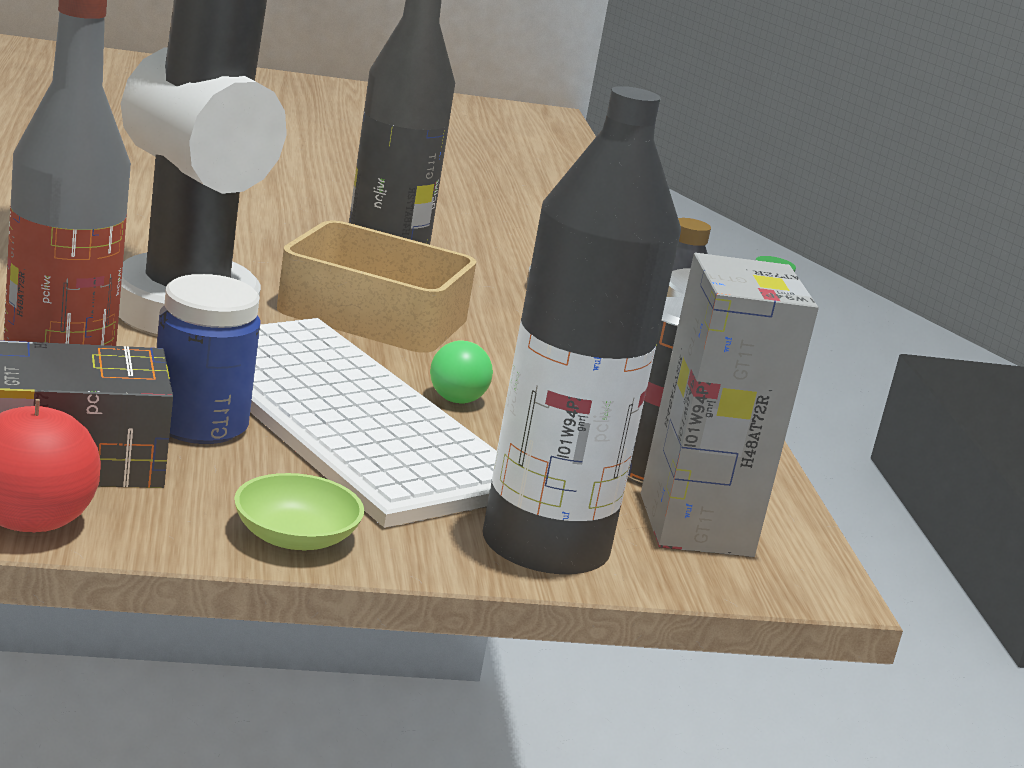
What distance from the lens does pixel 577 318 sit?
104.0 centimetres

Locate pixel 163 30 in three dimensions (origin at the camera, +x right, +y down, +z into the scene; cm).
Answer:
(-43.7, -44.3, 213.2)

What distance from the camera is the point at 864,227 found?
4.657 meters

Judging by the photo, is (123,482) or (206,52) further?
(206,52)

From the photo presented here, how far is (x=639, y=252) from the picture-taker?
1024mm

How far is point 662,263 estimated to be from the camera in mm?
1039

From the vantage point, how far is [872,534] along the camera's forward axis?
3297mm

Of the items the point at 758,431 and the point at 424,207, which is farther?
the point at 424,207

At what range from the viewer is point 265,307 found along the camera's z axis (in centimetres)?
144.2

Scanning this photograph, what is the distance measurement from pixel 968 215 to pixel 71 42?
360.7 centimetres

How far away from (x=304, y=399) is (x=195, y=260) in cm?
17.5

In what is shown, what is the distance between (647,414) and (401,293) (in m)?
0.269

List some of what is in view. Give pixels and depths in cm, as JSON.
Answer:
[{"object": "bottle", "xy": [69, 199], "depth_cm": 110.4}, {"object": "ball", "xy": [461, 371], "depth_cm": 130.0}]

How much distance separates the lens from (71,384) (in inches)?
42.88

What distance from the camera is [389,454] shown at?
1195mm

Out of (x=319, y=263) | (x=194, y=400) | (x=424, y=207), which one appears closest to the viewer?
(x=194, y=400)

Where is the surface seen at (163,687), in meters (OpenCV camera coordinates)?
(-0.504, 0.439, 2.459)

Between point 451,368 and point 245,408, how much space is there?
0.579ft
